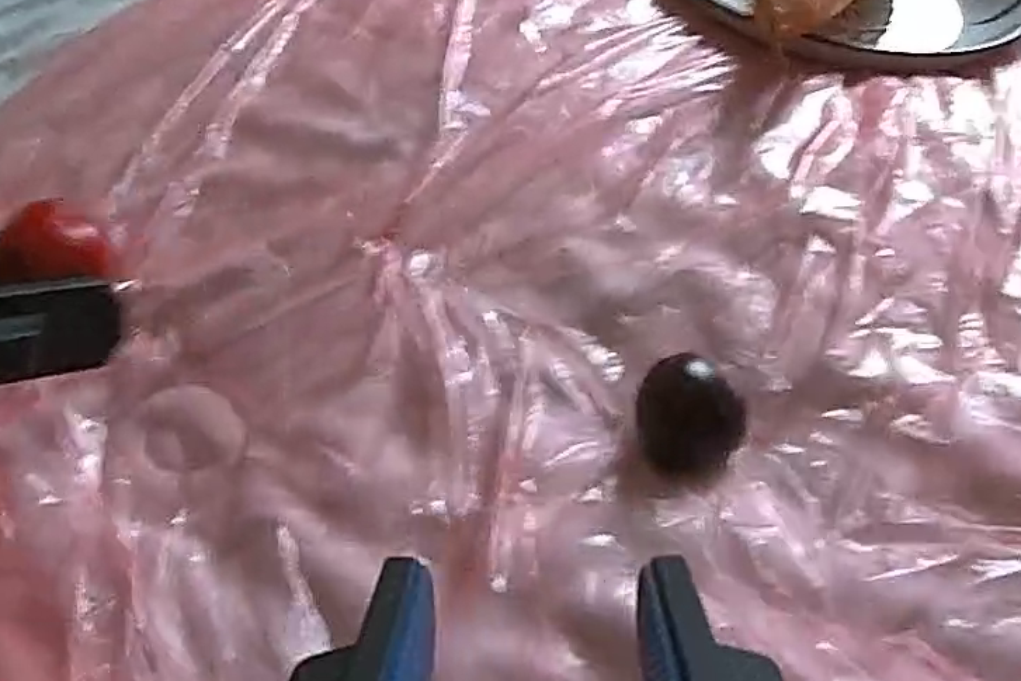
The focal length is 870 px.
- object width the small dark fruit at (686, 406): 27 millimetres.
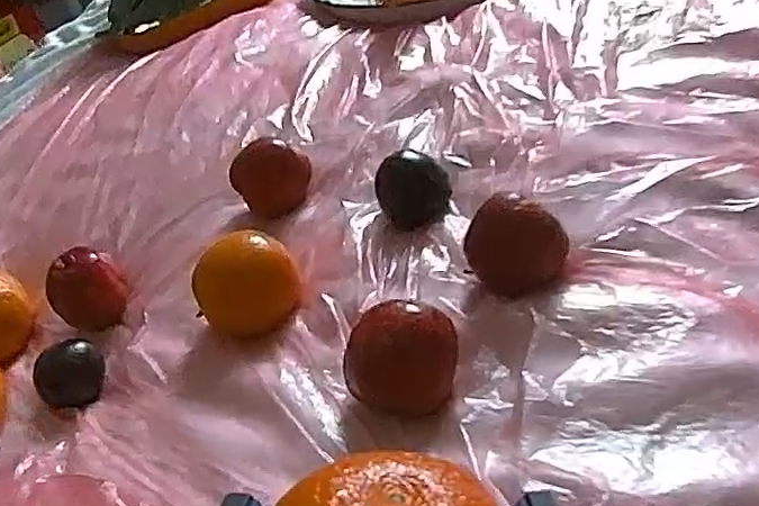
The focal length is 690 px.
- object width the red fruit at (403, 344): 32 millimetres.
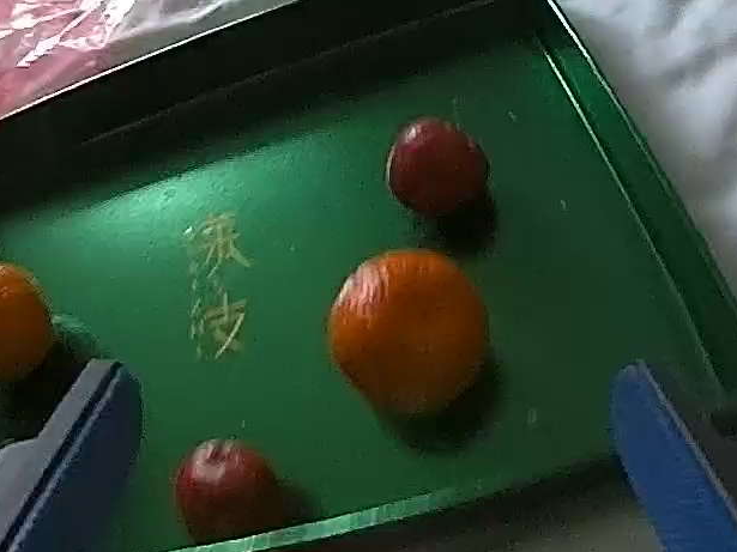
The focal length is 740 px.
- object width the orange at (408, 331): 45 millimetres.
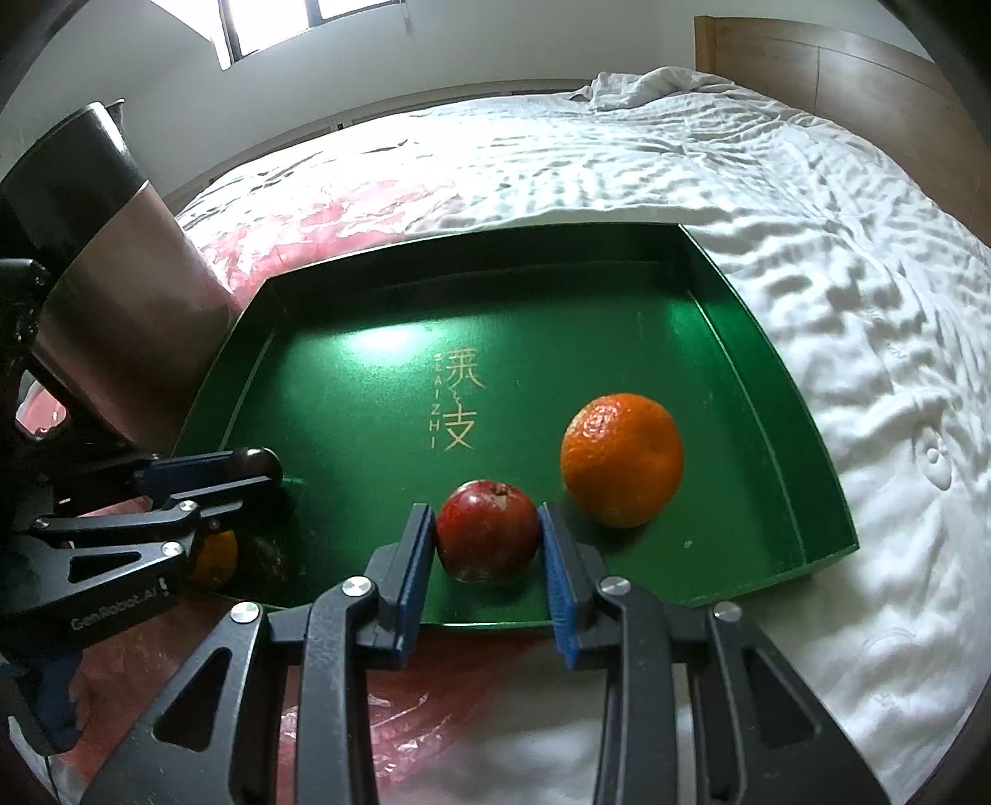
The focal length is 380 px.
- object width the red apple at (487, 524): 31 millimetres.
